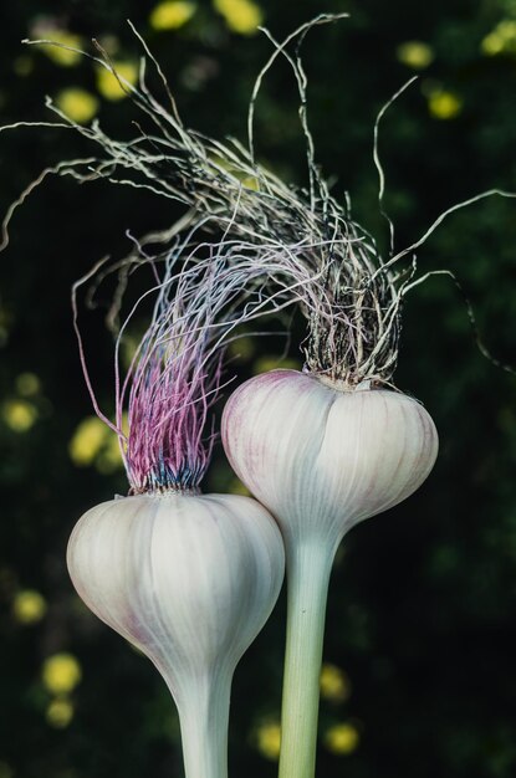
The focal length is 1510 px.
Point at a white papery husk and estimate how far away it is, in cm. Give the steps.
Pixel: (325, 450)
Edge pixels: (223, 435), (432, 465)
Size in pixels = sqrt((432 - 223)^2 + (465 - 435)^2) = 211 px
Real size ≈ 5.2 cm
Depth = focal length * real size / size in pixels = 1510 * 5.2 / 211 = 37.2 cm
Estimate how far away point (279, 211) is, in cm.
41.3
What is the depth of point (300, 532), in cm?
38.1
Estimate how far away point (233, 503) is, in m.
0.366
